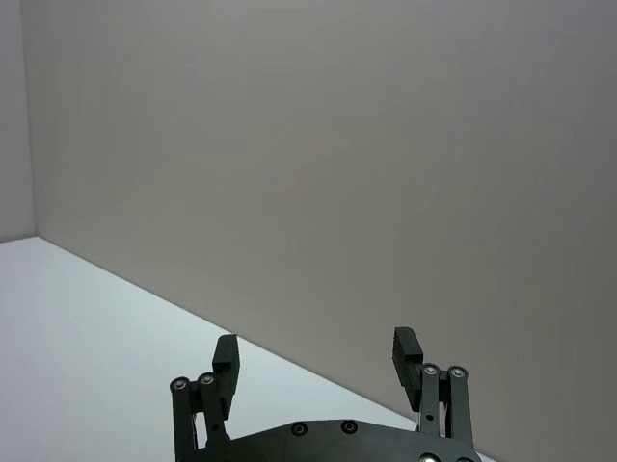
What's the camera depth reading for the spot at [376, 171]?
roughly 41.1 cm

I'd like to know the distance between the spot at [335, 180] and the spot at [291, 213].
roughly 7.3 cm

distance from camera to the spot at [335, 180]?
roughly 43.6 cm

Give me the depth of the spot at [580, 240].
roughly 33.4 cm

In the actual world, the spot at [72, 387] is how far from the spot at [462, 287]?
roughly 43.1 cm

